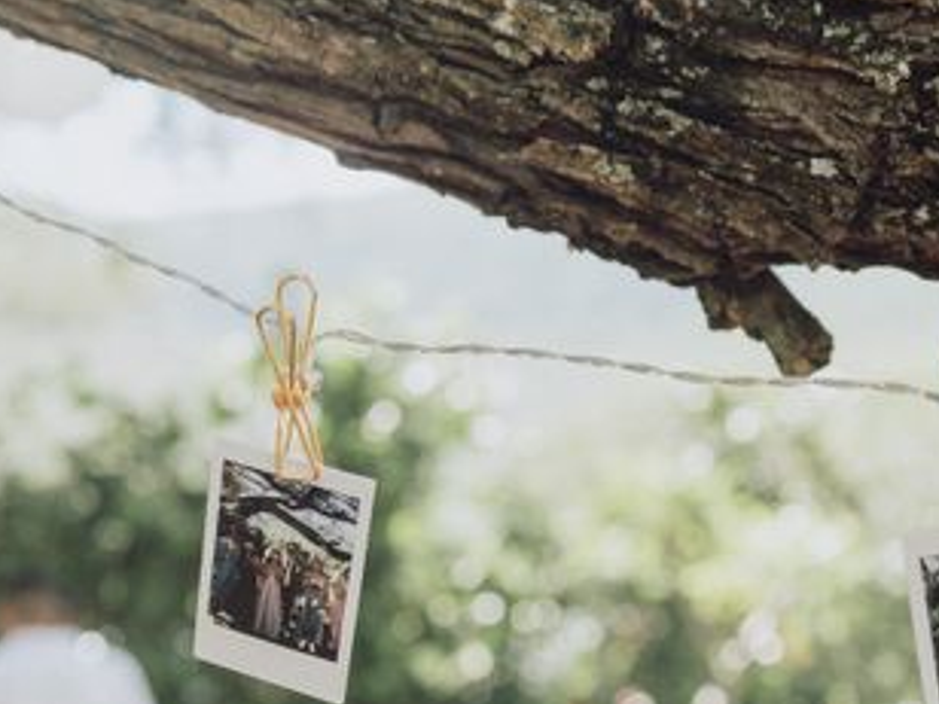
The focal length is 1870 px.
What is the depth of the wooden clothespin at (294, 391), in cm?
162.2
